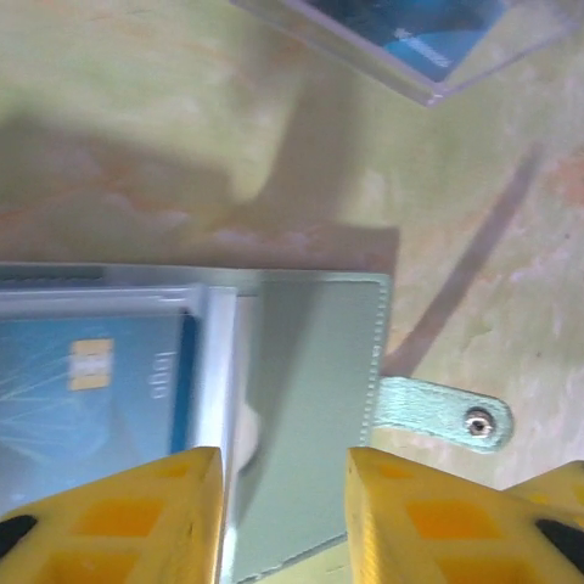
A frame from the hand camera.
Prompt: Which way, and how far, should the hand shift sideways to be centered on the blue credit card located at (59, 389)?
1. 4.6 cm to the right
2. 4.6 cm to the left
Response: 2

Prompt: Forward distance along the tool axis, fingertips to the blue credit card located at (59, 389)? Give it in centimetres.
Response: 0.6 cm

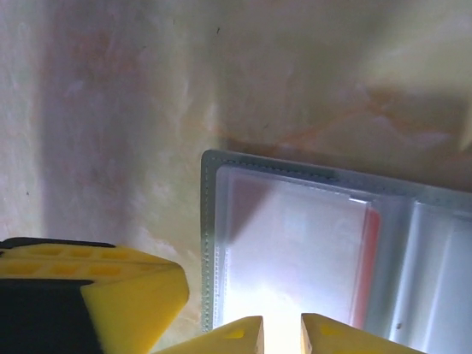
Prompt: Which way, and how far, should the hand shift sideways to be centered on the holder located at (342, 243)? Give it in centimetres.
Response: 1.8 cm to the right

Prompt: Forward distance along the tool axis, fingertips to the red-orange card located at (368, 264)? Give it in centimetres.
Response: 1.0 cm

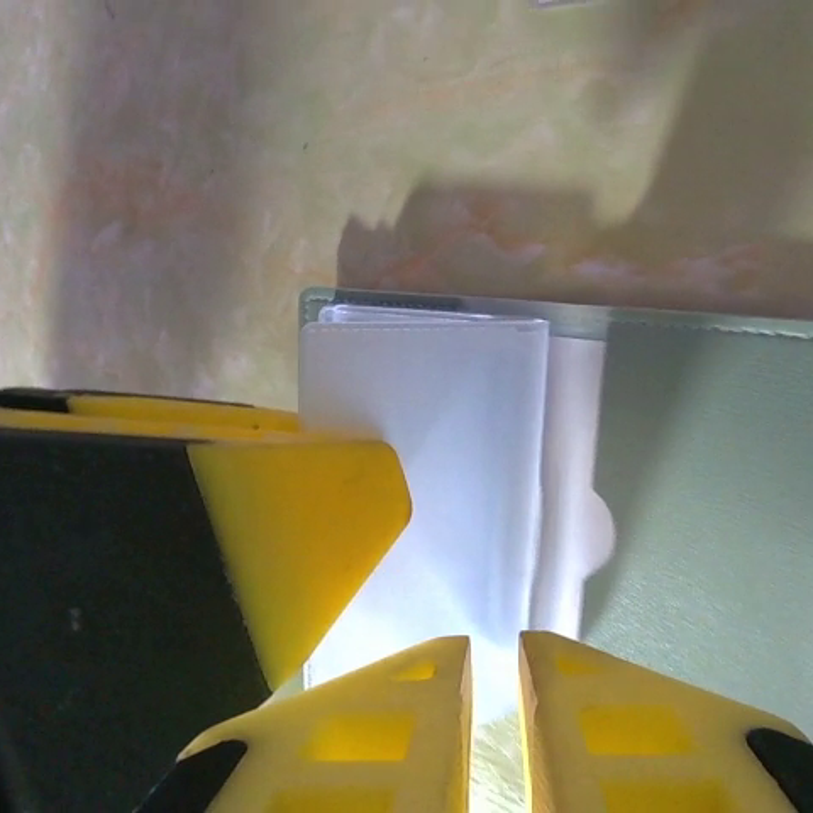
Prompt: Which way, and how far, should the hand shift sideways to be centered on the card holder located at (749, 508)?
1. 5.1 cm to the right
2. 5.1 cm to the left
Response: 1

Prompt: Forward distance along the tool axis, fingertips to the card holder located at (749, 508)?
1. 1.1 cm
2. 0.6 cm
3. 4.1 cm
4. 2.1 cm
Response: 3

